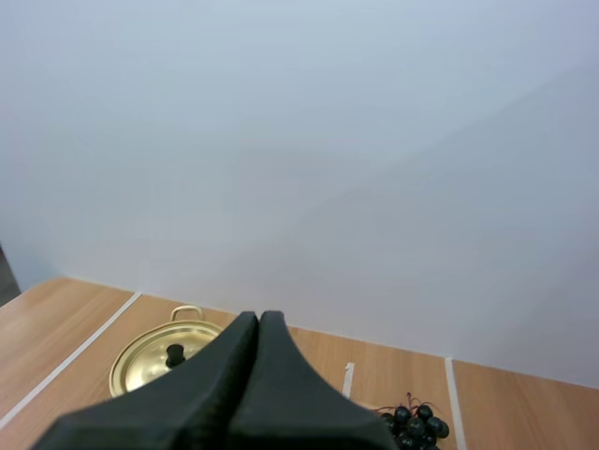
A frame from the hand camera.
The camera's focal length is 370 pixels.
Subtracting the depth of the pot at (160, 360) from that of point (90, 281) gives 0.284 metres.
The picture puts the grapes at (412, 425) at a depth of 0.435 metres.
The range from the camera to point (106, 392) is 0.522 metres.
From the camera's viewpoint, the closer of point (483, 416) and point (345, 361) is point (483, 416).
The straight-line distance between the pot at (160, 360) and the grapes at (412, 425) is 0.331 metres.
